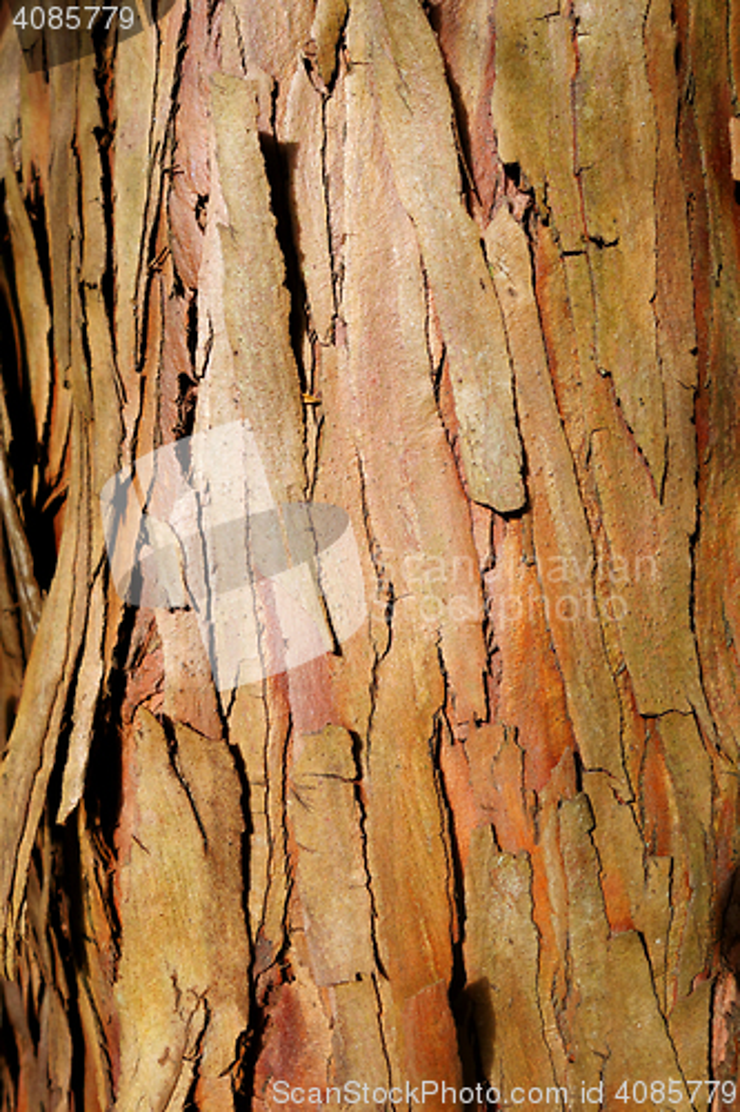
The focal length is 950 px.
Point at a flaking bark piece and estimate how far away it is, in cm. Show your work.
Pixel: (332, 859)
Edges: (323, 730), (341, 981)
Size in the image = sqrt((341 - 323)^2 + (981 - 730)^2) = 252 px
Physical size: about 10.0 cm
Distance = focal length * physical size / size in the image = 950 * 10.0 / 252 = 37.7 cm
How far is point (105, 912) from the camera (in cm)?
40.8
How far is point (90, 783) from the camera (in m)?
0.405
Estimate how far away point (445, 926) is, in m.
0.374
